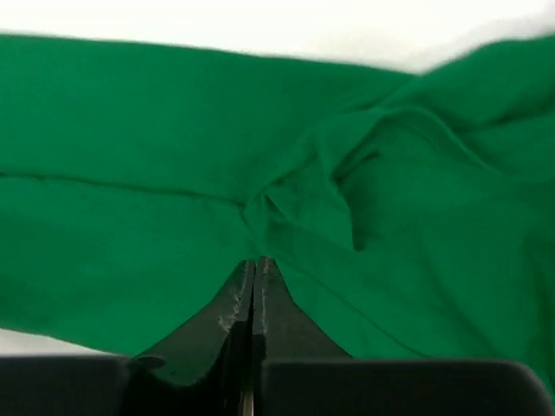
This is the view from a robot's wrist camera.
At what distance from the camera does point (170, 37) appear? 27.8 centimetres
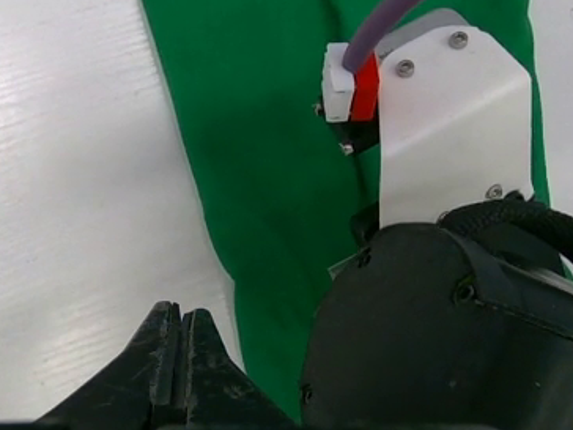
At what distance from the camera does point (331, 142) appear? 32.4 centimetres
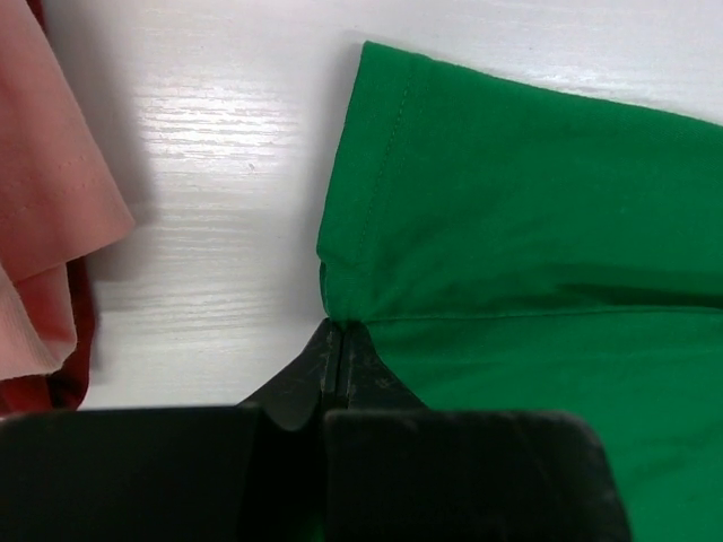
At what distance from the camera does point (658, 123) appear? 14.2 centimetres
